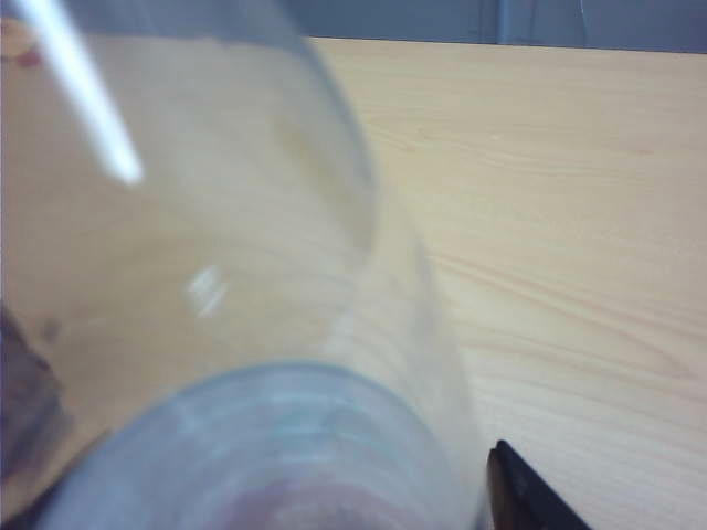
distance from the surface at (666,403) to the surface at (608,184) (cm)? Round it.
16cm
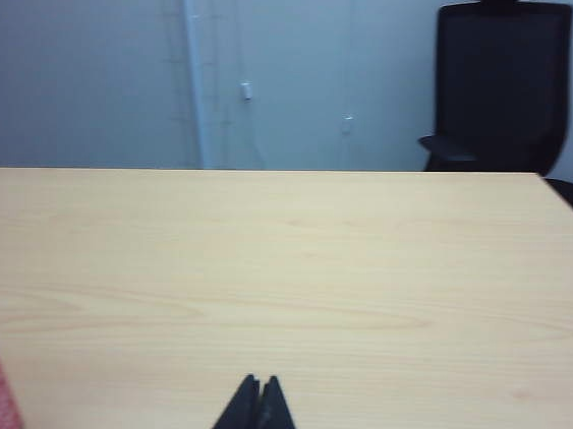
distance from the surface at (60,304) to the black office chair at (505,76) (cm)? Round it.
139cm
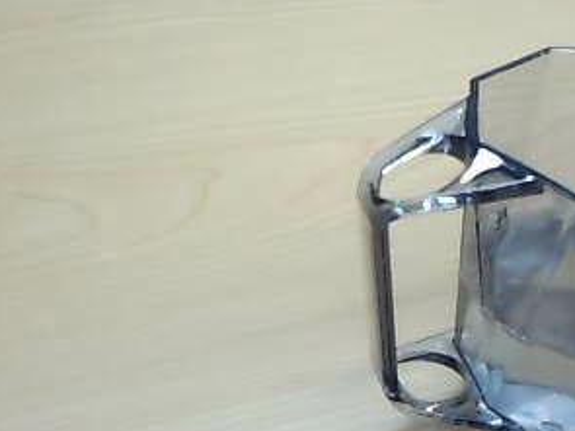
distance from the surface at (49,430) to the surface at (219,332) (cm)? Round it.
6cm
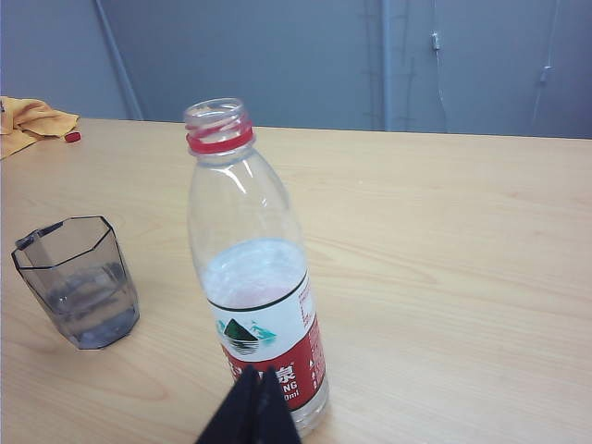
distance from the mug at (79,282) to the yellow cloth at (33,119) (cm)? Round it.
84cm
